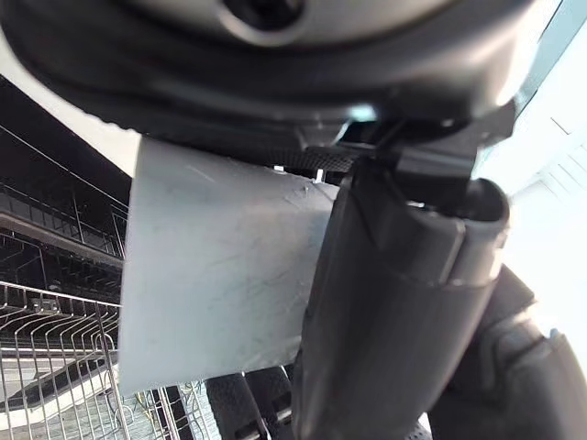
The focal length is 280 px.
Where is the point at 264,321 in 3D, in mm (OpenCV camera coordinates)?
(-13, 29, 86)

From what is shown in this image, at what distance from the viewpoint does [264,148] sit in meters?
0.069

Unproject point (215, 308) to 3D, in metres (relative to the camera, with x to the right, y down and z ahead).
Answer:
(-0.026, 0.023, 0.080)

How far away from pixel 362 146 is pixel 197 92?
3.5cm

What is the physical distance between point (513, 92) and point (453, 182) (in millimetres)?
19

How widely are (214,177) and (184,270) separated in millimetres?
27

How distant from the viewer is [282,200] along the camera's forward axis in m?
0.085

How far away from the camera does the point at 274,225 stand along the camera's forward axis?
84 millimetres

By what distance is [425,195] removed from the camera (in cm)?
6.1

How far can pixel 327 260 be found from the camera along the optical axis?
70mm

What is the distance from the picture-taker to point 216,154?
0.079 metres

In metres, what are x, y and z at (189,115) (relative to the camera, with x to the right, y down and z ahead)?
(-0.023, -0.022, 0.054)

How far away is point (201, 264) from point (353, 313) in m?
0.044

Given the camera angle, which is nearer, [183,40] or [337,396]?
[183,40]

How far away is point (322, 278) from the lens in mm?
73

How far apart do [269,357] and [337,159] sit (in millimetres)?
65

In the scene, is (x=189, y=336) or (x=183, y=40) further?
(x=189, y=336)

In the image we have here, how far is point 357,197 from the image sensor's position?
0.060 meters

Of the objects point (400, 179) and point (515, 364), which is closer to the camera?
point (400, 179)

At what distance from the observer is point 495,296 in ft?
0.278

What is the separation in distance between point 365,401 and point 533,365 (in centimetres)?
5.3
